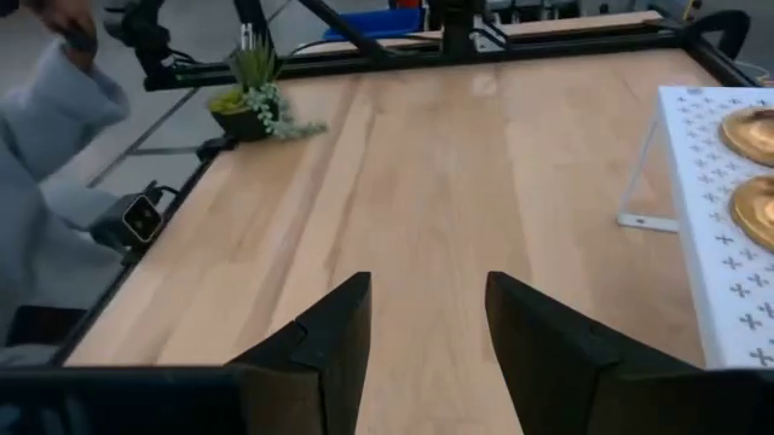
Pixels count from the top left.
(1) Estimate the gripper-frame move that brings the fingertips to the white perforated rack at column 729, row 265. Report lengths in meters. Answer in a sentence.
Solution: Move 0.152 metres to the right, 0.029 metres down and 0.070 metres forward.
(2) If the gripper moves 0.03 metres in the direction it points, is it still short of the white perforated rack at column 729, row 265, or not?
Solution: Yep
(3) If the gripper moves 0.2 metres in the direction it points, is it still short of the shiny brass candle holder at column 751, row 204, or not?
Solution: Nope
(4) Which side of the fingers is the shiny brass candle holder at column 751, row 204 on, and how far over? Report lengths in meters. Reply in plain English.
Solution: Roughly 0.182 metres to the right for the shiny brass candle holder at column 751, row 204.
